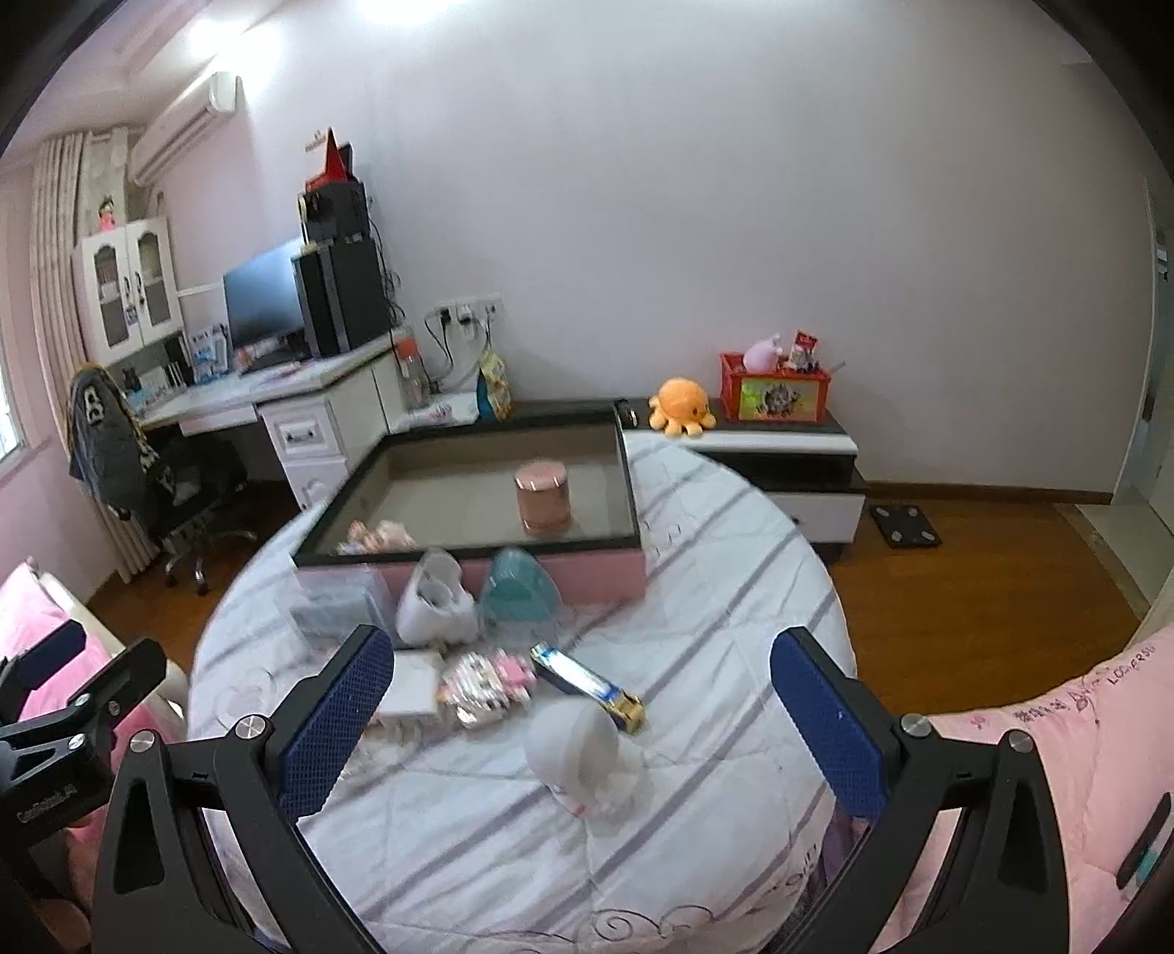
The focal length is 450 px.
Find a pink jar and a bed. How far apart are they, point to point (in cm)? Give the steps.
Pink jar: at (544, 500), depth: about 37.5 cm
Bed: at (734, 558), depth: about 34.9 cm
Offset across the image: about 16.2 cm
Depth offset = 37.5 - 34.9 = 2.6 cm
Distance = sqrt(offset across the image^2 + depth offset^2) = sqrt(16.2^2 + 2.6^2) = 16.4 cm
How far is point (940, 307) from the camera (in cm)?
113.2
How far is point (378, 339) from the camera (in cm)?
135.8
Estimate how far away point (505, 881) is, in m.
0.161
